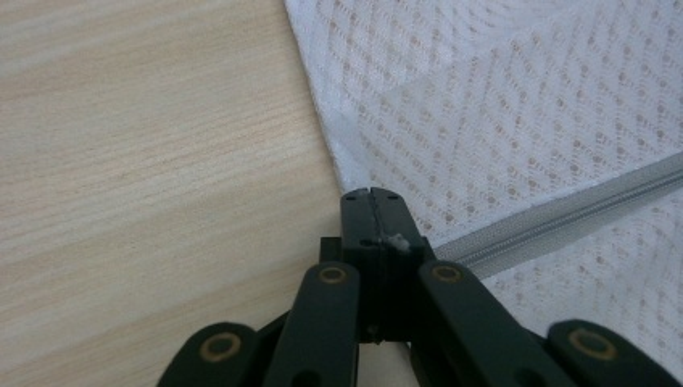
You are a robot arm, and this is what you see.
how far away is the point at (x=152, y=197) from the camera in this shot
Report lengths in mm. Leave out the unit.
116
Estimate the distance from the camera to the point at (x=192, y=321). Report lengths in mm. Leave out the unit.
114
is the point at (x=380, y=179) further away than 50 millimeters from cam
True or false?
true
